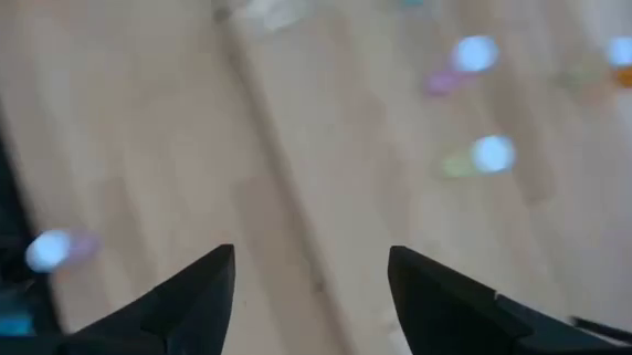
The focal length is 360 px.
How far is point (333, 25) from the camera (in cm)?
32.6
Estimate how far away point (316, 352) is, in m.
0.352
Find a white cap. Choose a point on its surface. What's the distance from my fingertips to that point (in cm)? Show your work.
Where the fingertips would meet: pixel (315, 261), depth ≈ 10.9 cm
White cap: pixel (474, 56), depth ≈ 26.7 cm
Ahead = object depth − fingertip depth = 26.7 − 10.9 = 15.8 cm
Right of the fingertips ≈ 13.5 cm
Down from the fingertips ≈ -12.5 cm
Straight-line distance = √(ahead² + right² + down²) = √(15.8² + 13.5² + (-12.5)²) = 24.3 cm
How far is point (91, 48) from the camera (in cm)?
35.8
